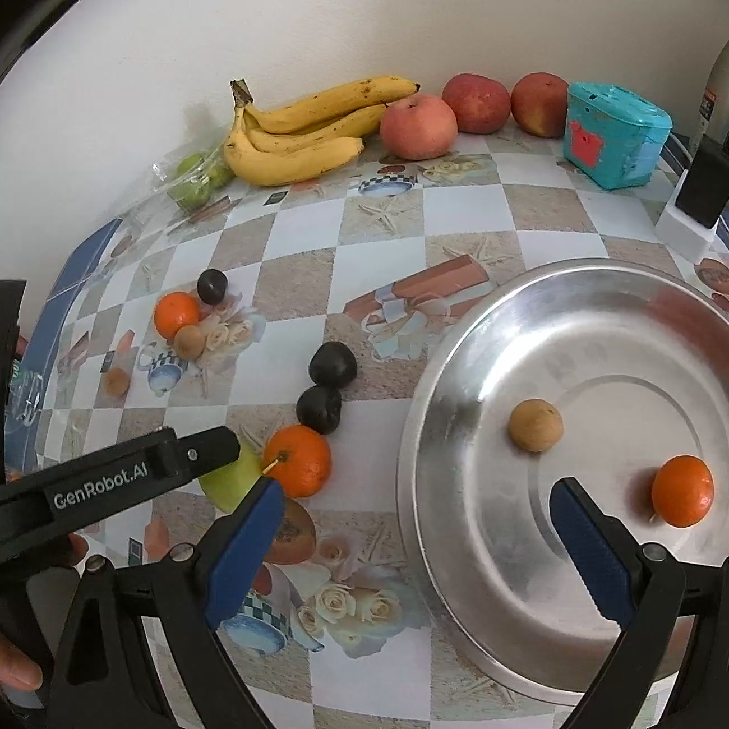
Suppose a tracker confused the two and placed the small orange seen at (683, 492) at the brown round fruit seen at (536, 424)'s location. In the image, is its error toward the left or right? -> left
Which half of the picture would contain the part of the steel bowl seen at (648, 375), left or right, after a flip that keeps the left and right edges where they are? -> right
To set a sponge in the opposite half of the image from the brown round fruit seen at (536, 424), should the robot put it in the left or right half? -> left
